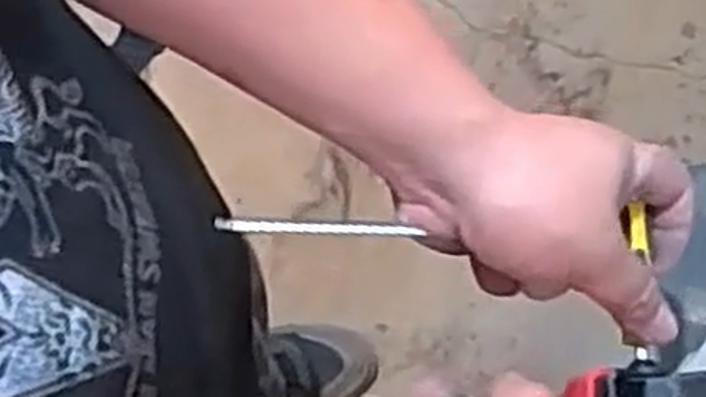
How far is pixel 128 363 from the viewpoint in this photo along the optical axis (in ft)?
1.123

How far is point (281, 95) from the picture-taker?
0.414m

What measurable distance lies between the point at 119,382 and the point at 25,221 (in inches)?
2.21

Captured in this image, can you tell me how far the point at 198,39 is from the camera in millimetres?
401

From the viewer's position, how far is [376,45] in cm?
39.8

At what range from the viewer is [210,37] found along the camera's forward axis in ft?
1.306

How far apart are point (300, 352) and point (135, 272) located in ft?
3.234

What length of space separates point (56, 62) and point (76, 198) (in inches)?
1.95

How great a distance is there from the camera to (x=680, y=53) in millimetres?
1403

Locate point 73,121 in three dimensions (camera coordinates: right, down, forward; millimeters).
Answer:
(-86, -24, 358)

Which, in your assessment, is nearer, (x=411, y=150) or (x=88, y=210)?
(x=88, y=210)

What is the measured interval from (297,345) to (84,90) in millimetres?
984

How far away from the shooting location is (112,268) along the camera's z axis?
0.346 m

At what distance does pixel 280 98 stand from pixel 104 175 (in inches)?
3.23

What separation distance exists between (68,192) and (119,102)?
5.3 cm

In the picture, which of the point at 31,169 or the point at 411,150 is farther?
the point at 411,150

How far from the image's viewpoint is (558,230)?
41.4cm

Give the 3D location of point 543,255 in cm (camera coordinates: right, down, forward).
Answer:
(7.4, 2.2, 41.8)

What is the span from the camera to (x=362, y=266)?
1.336 m

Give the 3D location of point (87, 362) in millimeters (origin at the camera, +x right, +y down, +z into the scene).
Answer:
(-76, 47, 329)
